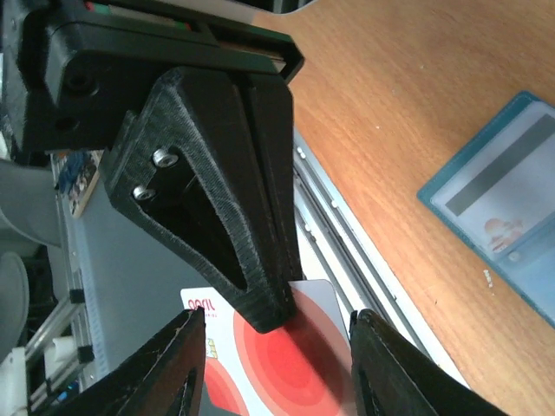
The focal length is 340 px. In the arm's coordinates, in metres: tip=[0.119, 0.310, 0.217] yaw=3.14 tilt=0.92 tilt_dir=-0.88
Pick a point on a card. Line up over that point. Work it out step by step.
Card: at (291, 370)
Going straight down, the gripper lands at: (298, 322)
Offset right in the image ≈ -0.009 m
Offset up in the image ≈ -0.017 m
Image right, in the arm's axes = (cos(yaw), sin(yaw)) = (cos(3.14), sin(3.14)) = (-1.000, 0.002)
Image up, in the arm's axes = (-sin(yaw), cos(yaw)) = (-0.002, -1.000)
Move = offset right × image right + offset up × image up = -0.009 × (-1.000, 0.002) + (-0.017) × (-0.002, -1.000) = (0.009, 0.017) m
Goal = tip + move = (0.119, 0.310) + (0.009, 0.017) = (0.128, 0.327) m
Distance to move = √(0.009² + 0.017²) = 0.019 m
Already lined up (within 0.02 m)? 0.019 < 0.02, so yes
